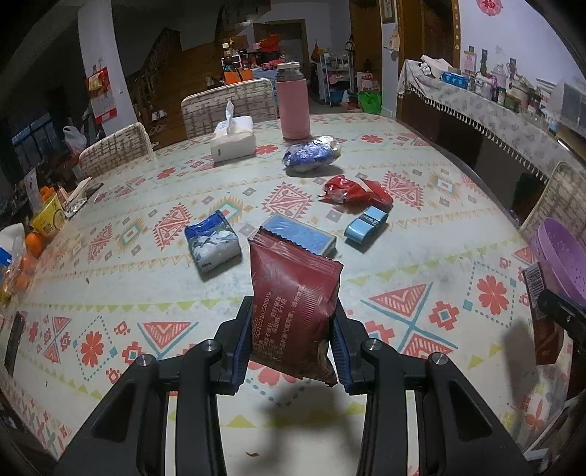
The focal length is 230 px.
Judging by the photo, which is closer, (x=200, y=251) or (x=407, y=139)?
(x=200, y=251)

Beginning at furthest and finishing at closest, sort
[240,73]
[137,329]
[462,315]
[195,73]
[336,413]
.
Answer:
[195,73], [240,73], [137,329], [462,315], [336,413]

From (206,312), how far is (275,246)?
0.485 feet

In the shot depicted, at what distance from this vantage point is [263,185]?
1.200ft

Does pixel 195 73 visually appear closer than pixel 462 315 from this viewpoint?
No

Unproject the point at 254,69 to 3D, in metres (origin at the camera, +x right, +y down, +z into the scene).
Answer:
(-0.477, -2.219, 2.201)

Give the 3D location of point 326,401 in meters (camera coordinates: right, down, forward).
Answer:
(0.028, 0.127, 0.148)

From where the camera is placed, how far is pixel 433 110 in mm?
1089

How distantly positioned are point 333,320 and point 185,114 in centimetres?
105.5

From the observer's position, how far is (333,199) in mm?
303

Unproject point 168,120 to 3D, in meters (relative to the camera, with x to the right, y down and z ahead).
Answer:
(-1.915, -1.915, 2.732)

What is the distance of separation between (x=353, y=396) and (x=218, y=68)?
122.31 inches

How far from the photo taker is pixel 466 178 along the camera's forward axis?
0.339m

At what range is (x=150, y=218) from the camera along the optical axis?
0.349 metres

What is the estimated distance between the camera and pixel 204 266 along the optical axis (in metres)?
0.242

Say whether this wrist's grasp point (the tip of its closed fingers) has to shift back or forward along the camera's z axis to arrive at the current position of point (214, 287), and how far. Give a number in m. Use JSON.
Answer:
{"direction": "forward", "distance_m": 0.106}

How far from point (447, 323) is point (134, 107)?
370.8cm

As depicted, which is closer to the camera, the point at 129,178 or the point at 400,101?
the point at 129,178

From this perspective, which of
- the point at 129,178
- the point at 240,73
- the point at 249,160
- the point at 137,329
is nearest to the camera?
the point at 137,329

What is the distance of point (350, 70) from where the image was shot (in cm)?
296.4

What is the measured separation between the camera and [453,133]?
3.720 ft

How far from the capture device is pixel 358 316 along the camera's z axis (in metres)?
0.197

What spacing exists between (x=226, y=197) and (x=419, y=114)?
1638 millimetres

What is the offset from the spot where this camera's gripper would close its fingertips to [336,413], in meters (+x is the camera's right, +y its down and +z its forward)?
(0.036, 0.101, 0.009)

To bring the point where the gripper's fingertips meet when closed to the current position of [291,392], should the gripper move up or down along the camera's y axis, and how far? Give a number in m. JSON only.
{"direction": "down", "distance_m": 0.088}

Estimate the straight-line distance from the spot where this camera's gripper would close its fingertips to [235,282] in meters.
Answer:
0.125

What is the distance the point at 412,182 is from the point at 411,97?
5.042 feet
